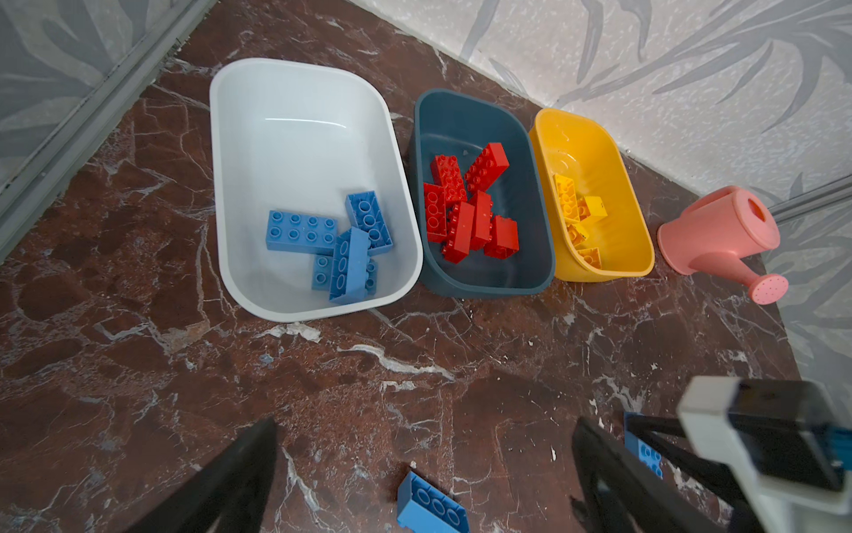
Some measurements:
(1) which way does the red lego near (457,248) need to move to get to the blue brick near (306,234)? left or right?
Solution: Left.
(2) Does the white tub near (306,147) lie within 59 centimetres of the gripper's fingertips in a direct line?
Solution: Yep.
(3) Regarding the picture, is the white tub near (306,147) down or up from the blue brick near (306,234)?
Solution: Up.
